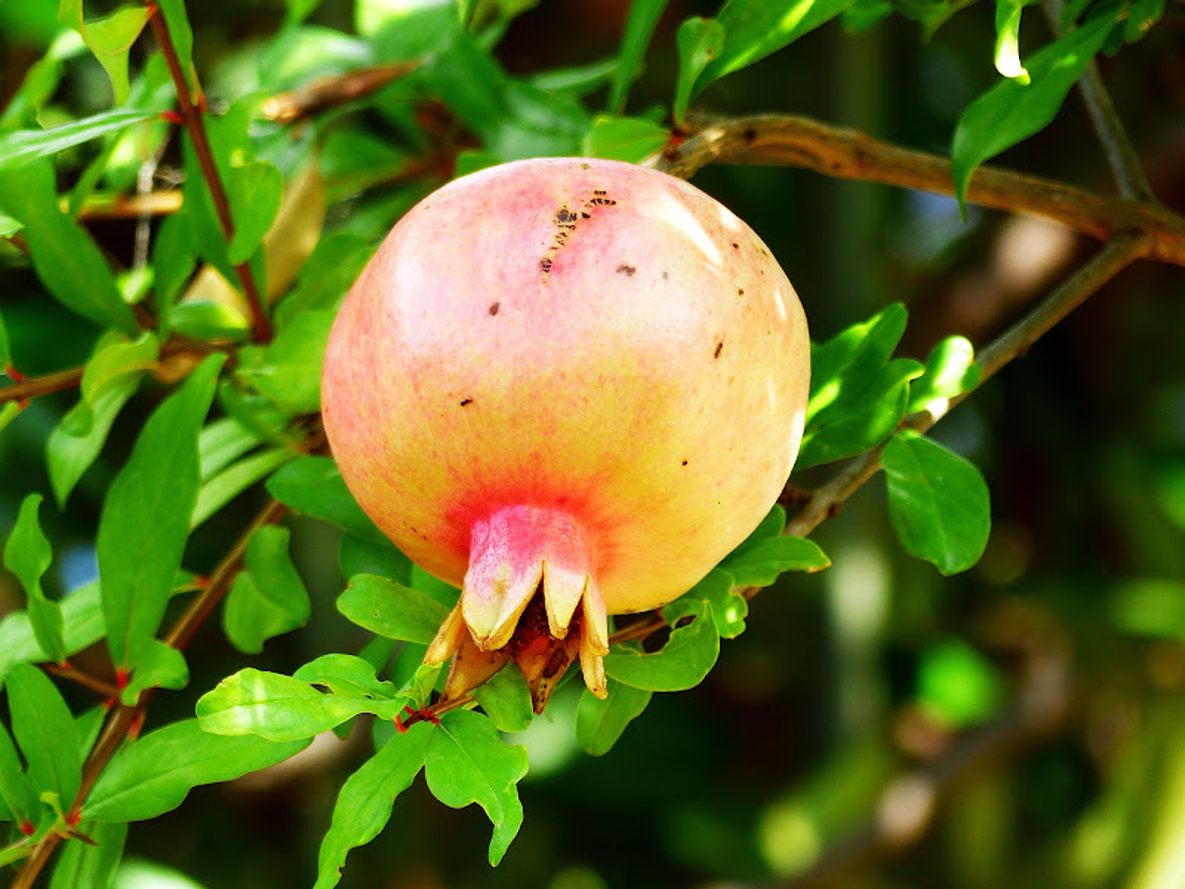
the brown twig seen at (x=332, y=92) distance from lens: 47 cm
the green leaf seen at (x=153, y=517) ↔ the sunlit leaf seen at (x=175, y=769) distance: 5 cm
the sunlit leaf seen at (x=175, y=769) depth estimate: 34 cm
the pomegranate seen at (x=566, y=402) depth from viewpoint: 29 cm
